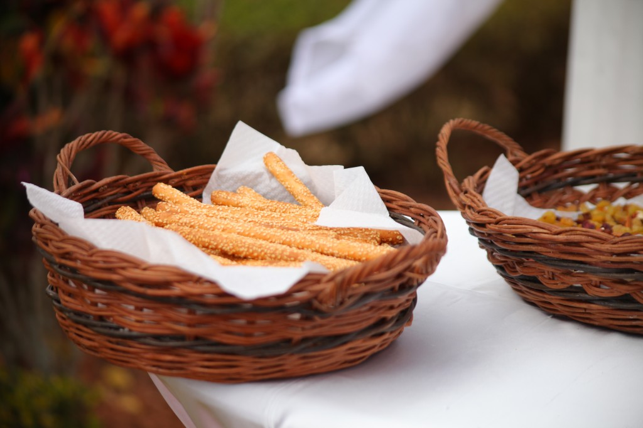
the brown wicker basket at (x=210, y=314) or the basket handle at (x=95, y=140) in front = brown wicker basket
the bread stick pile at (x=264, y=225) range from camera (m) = 0.73
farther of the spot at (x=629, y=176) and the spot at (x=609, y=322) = spot at (x=629, y=176)
